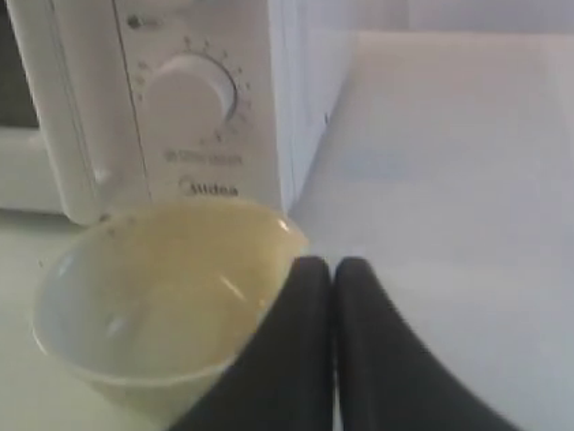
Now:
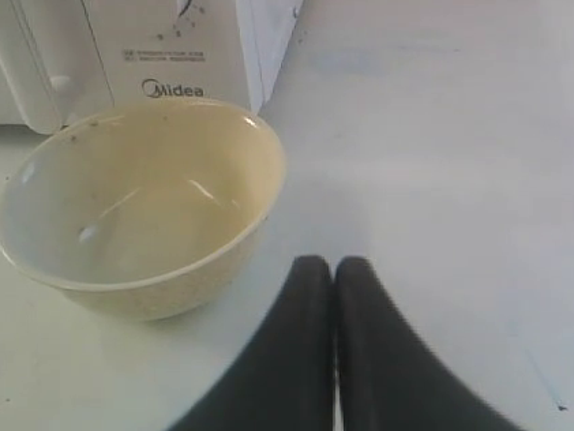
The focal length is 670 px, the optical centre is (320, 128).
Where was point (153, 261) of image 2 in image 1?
[178, 359]
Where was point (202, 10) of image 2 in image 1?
[244, 119]
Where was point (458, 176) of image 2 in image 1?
[479, 291]
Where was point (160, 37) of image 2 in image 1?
[202, 141]
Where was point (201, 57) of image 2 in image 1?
[238, 161]
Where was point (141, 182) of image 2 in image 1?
[171, 277]
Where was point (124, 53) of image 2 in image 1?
[167, 154]
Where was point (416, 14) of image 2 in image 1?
[441, 124]
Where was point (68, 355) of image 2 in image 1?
out of view
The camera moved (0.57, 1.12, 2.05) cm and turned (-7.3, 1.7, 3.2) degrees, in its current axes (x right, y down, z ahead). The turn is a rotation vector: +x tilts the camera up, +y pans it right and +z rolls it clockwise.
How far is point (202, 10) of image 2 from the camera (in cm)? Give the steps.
Same point in image 1: (244, 119)
Lens distortion: small
Without the rotation = (244, 119) rotated by (7.3, -1.7, -3.2) degrees = (220, 38)
Parallax in y = 38 - 10 = 28 px
Pixels from centre = 38 - 128 = -90 px
Depth = (focal length · move down - pixels from centre · move ahead) / parallax = (670 · 1.12 - (-90) · 2.05) / 28 = (750.4 - (-184.5)) / 28 = 934.9 / 28 = 33.4 cm
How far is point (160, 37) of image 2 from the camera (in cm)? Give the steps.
Same point in image 1: (202, 141)
Lens distortion: small
Without the rotation = (202, 141) rotated by (7.3, -1.7, -3.2) degrees = (179, 62)
Parallax in y = 62 - 37 = 25 px
Pixels from centre = 62 - 128 = -66 px
Depth = (focal length · move down - pixels from centre · move ahead) / parallax = (670 · 1.12 - (-66) · 2.05) / 25 = (750.4 - (-135.3)) / 25 = 885.7 / 25 = 35.4 cm
